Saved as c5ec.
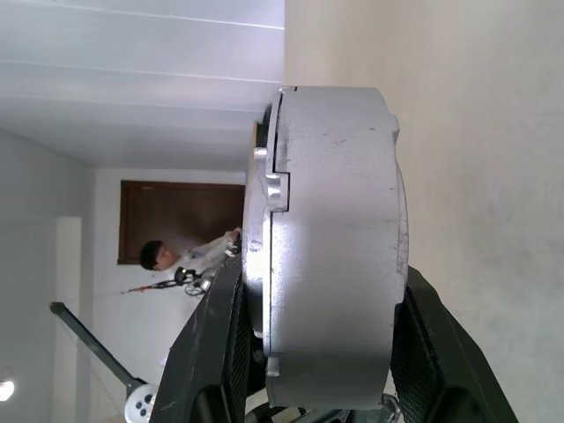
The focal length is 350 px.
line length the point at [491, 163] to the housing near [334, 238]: 11.0 cm
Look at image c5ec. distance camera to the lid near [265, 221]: 6.9 cm
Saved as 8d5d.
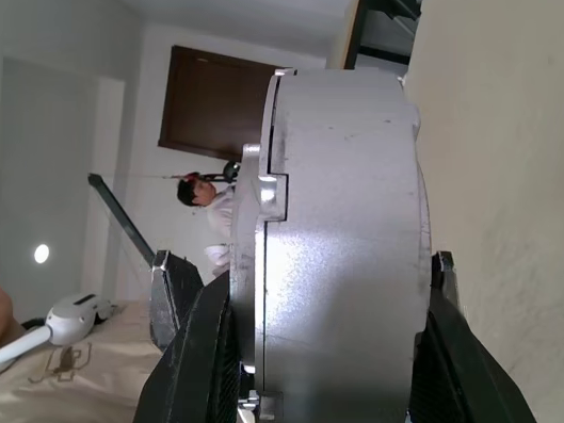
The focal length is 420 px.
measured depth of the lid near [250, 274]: 7.7 cm
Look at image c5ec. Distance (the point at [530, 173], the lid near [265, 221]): 11.0 cm
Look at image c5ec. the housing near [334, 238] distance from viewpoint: 6.8 cm
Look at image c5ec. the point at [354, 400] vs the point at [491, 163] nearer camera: the point at [354, 400]
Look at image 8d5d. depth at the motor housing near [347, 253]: 7.0 cm
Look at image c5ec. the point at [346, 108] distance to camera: 8.4 cm
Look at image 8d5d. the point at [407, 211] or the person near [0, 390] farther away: the person near [0, 390]
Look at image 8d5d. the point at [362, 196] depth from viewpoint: 7.2 cm
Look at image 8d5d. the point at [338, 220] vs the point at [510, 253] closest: the point at [338, 220]
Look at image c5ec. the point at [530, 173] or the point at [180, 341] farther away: the point at [530, 173]
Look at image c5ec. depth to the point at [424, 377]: 6.4 cm
